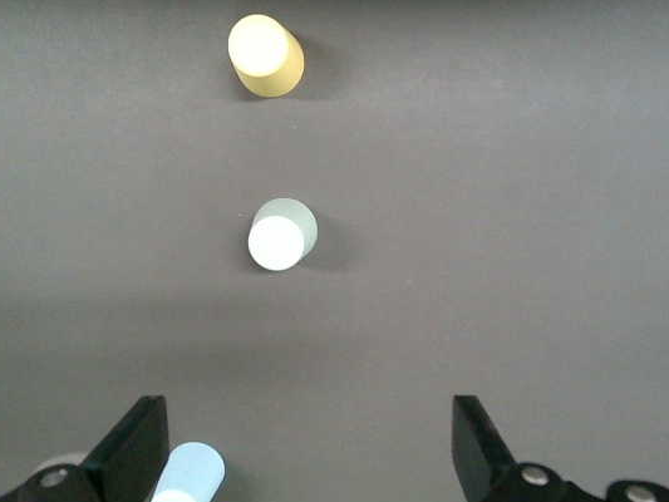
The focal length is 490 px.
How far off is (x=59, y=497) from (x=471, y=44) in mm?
556

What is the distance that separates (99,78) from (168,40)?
91 mm

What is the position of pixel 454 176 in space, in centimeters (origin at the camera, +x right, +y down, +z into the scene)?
(13.9, -8.6, 56.0)

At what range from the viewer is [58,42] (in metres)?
0.536

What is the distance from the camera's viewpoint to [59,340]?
605mm

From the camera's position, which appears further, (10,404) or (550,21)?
(10,404)

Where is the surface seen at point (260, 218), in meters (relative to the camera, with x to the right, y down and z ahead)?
(-0.078, -0.034, 0.509)

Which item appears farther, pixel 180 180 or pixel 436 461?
pixel 436 461

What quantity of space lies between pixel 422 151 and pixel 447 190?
0.054 meters

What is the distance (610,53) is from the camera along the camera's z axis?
0.532m

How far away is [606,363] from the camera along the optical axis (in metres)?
0.602

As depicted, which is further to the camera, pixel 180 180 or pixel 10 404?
pixel 10 404

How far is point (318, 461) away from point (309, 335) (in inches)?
6.78

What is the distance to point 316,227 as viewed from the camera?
22.54 inches

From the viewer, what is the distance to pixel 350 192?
1.853 feet

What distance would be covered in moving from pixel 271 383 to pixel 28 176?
1.258 feet

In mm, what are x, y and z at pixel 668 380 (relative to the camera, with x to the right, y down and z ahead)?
(417, 162, 606)

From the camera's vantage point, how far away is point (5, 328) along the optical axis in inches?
23.72

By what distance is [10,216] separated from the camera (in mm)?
575

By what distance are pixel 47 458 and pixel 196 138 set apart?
0.467m

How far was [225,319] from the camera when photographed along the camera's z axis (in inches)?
23.50
